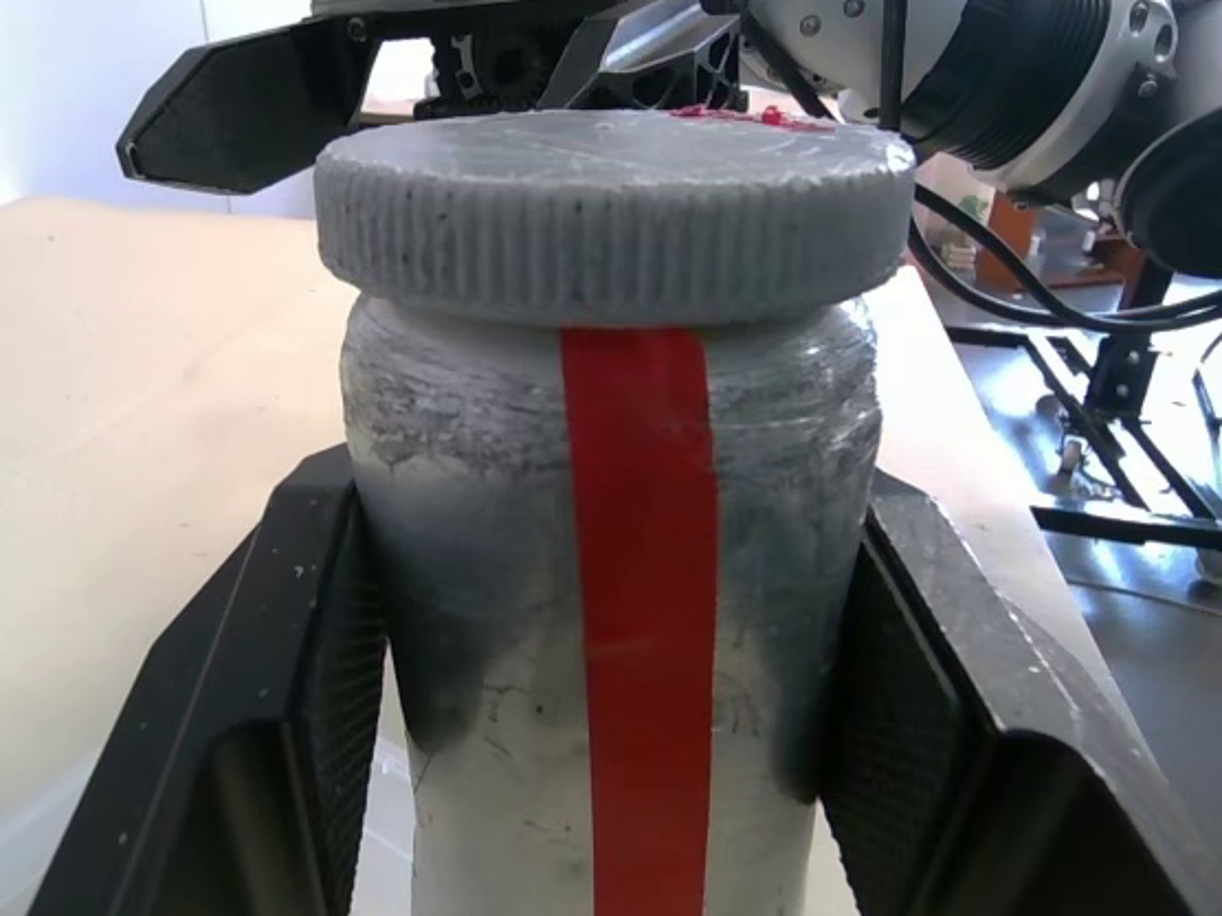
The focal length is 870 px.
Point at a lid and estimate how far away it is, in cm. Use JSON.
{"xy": [614, 211], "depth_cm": 5.6}
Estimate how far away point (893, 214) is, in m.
0.062
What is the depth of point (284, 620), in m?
0.065
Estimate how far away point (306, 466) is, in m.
0.081
